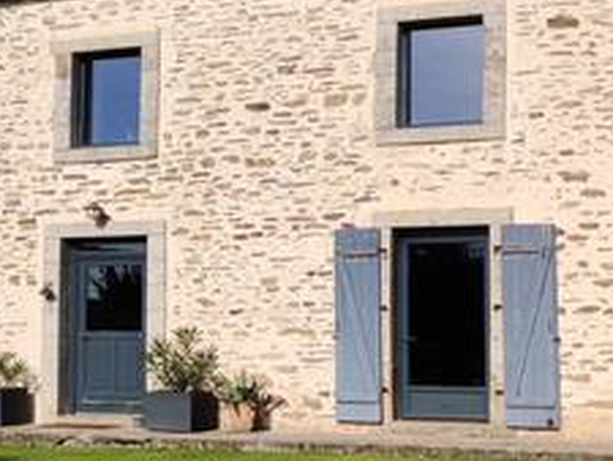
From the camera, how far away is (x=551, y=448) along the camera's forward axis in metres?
10.3

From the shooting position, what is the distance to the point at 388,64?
39.7 feet

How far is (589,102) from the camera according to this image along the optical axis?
1157 centimetres

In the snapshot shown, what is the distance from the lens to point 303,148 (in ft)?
40.2

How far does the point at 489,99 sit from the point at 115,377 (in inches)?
174

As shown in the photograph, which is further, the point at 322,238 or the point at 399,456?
the point at 322,238

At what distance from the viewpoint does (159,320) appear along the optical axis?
1251 centimetres

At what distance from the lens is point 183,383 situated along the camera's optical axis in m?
12.1

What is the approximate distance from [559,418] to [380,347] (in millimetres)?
1643

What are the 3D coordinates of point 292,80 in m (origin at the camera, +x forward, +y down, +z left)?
(12.38, -1.40, 0.14)

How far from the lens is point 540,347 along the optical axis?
11.4m

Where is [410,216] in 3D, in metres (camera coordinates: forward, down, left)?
(11.87, -0.12, -0.90)

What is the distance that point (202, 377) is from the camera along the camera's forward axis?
39.9 ft

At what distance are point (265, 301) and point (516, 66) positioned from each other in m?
3.06

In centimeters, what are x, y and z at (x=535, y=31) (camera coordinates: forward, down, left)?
(1179, -174, -198)

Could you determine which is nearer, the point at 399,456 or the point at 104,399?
the point at 399,456

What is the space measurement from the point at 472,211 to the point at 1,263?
15.4ft

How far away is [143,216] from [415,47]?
9.92 ft

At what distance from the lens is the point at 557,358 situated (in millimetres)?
11407

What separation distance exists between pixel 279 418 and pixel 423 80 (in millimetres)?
3384

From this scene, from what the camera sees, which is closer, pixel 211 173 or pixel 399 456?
pixel 399 456
